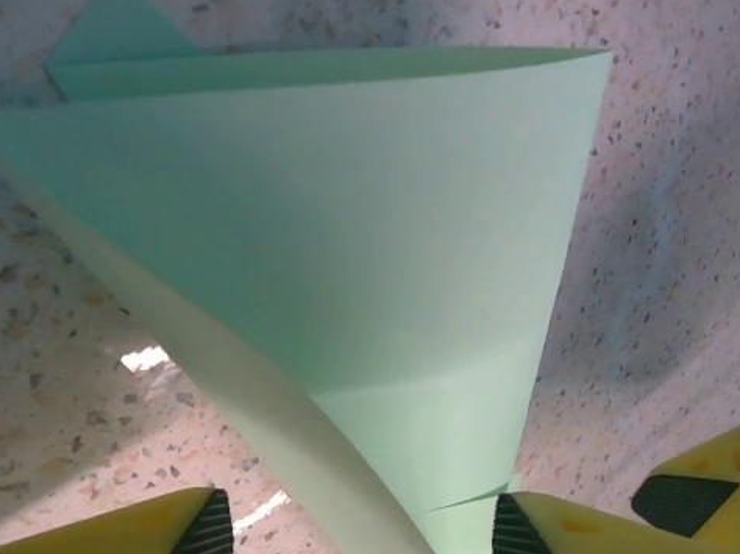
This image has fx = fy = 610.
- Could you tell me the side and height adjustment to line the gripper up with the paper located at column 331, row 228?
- 0.2in left; 1.6in up.
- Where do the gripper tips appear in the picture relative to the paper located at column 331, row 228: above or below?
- Below.
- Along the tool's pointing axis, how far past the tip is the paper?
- 0.6in.
